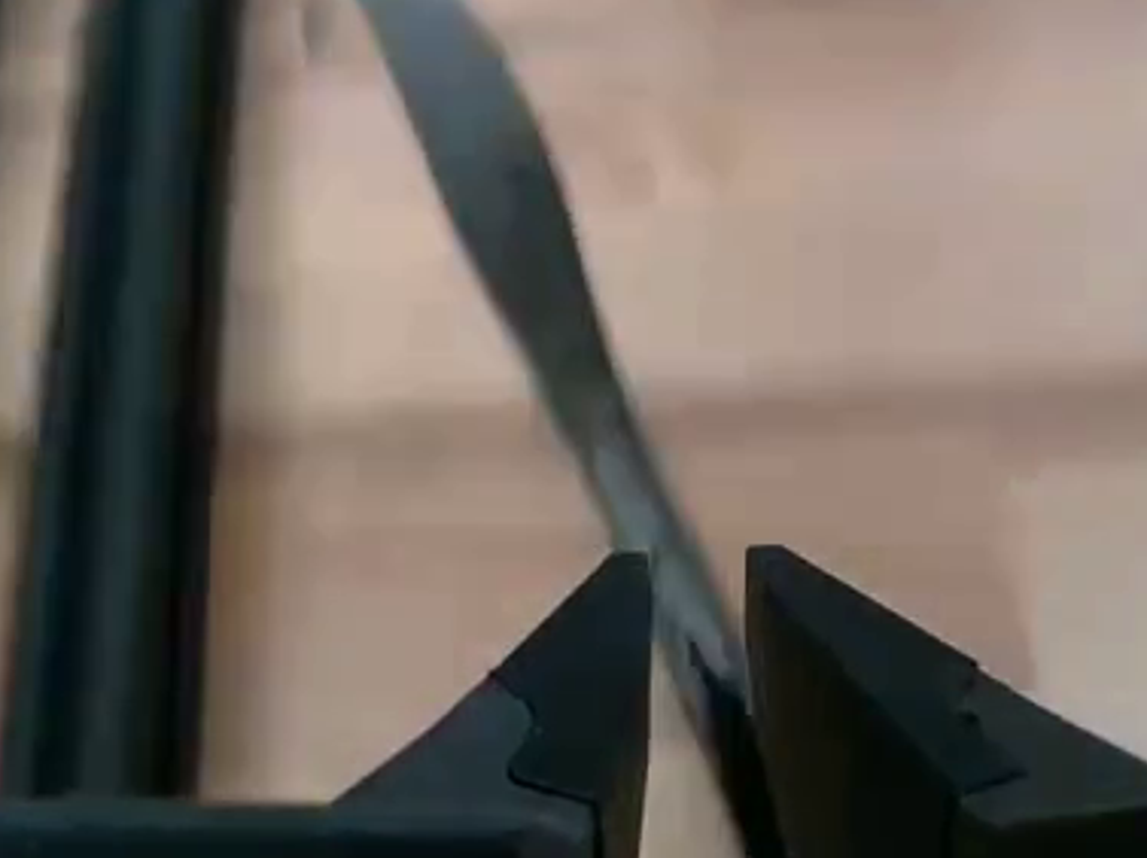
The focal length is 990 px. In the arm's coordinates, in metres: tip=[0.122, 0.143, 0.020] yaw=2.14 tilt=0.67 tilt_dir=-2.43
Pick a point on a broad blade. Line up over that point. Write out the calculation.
Broad blade: pixel (482, 141)
Going straight down, the gripper lands at: (706, 626)
Gap right in the image ~ -0.036 m
Gap up in the image ~ 0.083 m
Image right, in the arm's axes = (cos(yaw), sin(yaw)) = (cos(2.14), sin(2.14)) = (-0.539, 0.842)
Image up, in the arm's axes = (-sin(yaw), cos(yaw)) = (-0.842, -0.539)
Move = gap right * image right + gap up * image up = -0.036 * (-0.539, 0.842) + 0.083 * (-0.842, -0.539) = (-0.050, -0.075) m
Goal = tip + move = (0.122, 0.143) + (-0.050, -0.075) = (0.072, 0.068) m
Distance to move = sqrt((-0.050)**2 + (-0.075)**2) = 0.090 m
Lined up before moving (within 0.02 m)? 0.090 >= 0.02, so no
